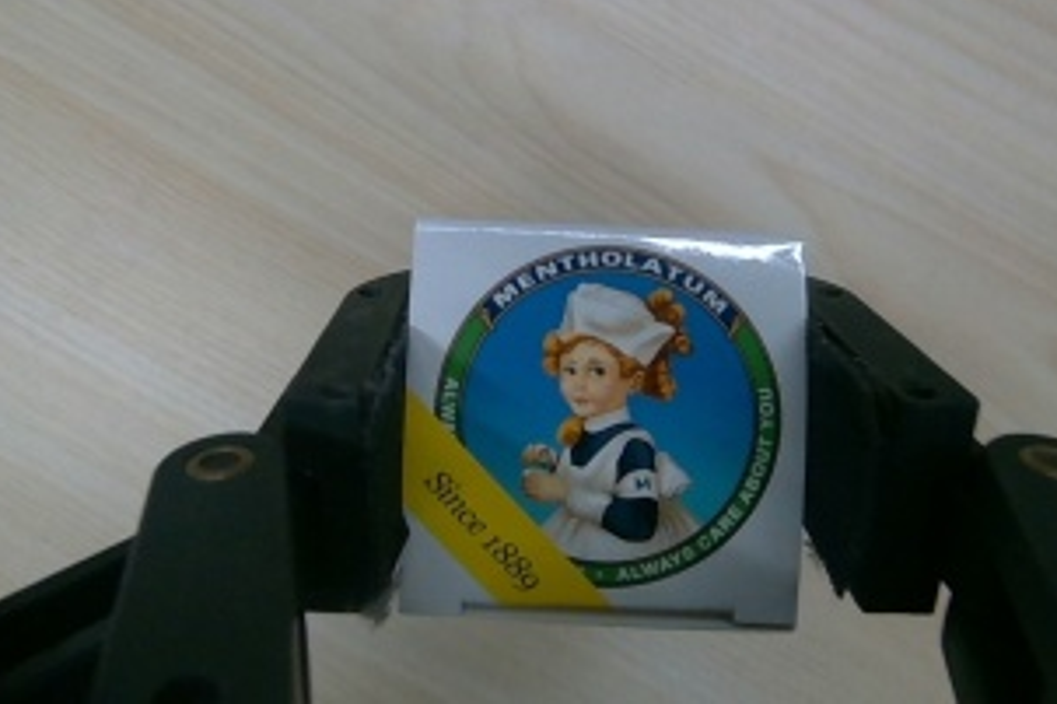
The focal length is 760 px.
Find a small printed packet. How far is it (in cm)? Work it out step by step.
Position in the image: (607, 380)
Edge pixels: (597, 619), (614, 227)
Apparent size = sqrt((614 - 597)**2 + (619 - 227)**2) = 392 px
Physical size ~ 4.3 cm
Distance = focal length * physical size / apparent size = 760 * 4.3 / 392 = 8.3 cm
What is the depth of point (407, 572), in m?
0.084
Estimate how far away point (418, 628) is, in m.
0.177
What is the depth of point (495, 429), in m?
0.085
